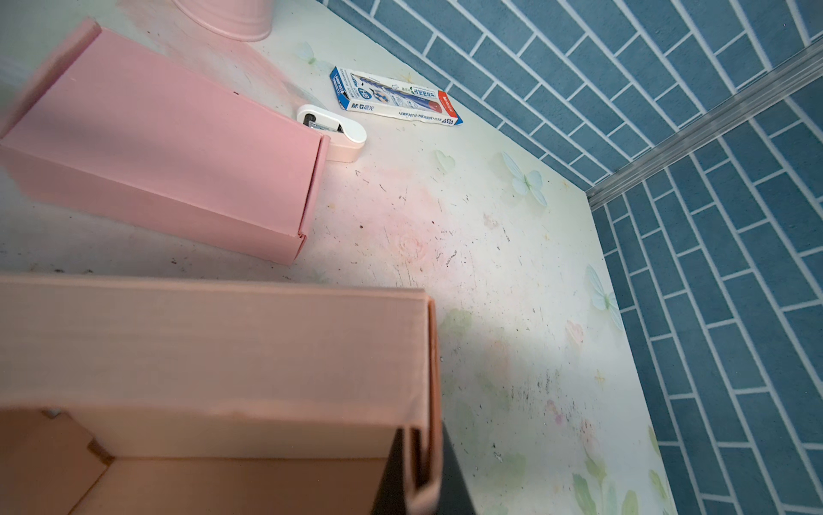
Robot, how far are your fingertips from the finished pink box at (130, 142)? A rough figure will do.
The finished pink box sits 223 mm from the gripper's fingertips.

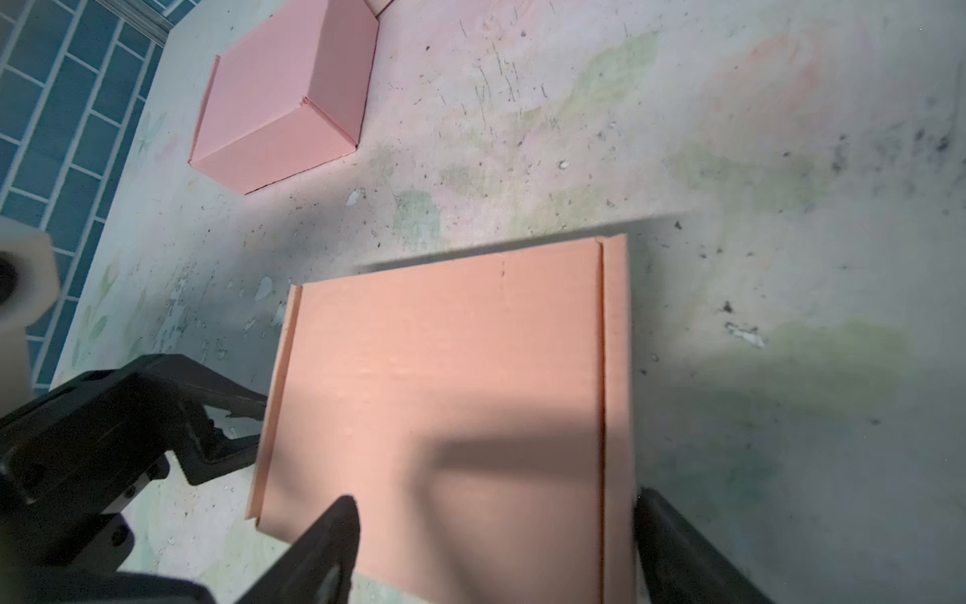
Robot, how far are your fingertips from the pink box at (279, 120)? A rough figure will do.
The pink box sits 252 mm from the gripper's fingertips.

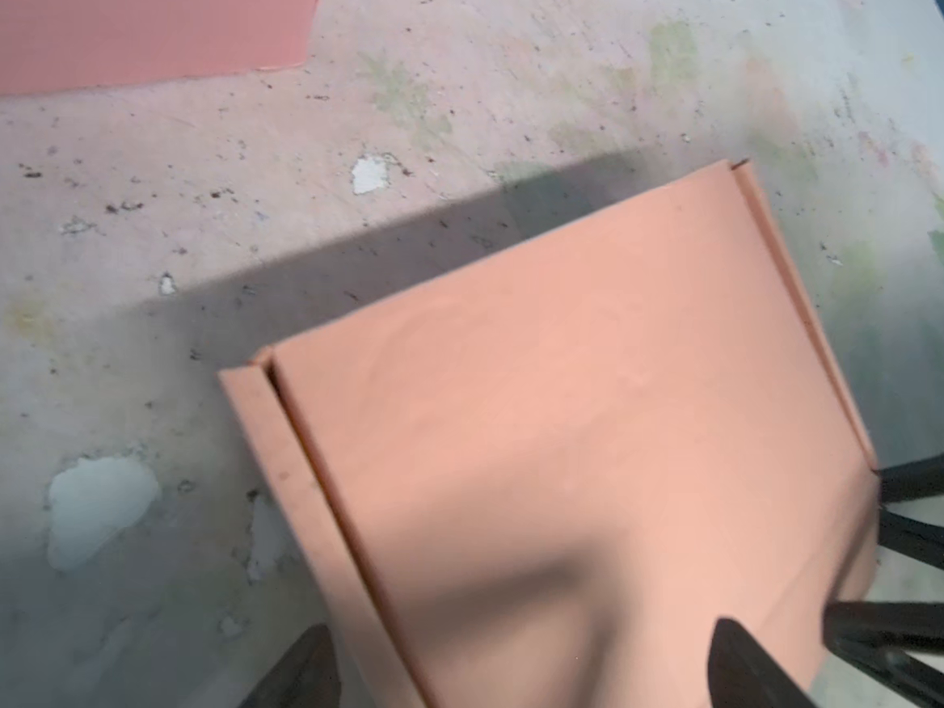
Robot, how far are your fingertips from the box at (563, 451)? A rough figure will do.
The box at (563, 451) sits 36 mm from the gripper's fingertips.

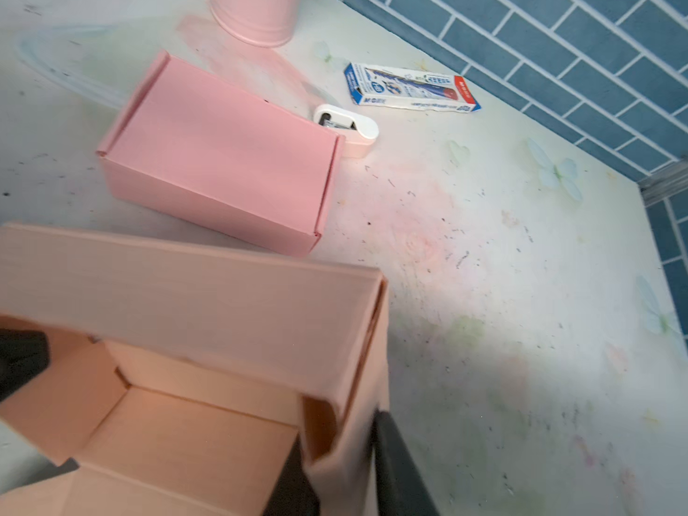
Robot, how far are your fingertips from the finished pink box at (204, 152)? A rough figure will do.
The finished pink box sits 203 mm from the gripper's fingertips.

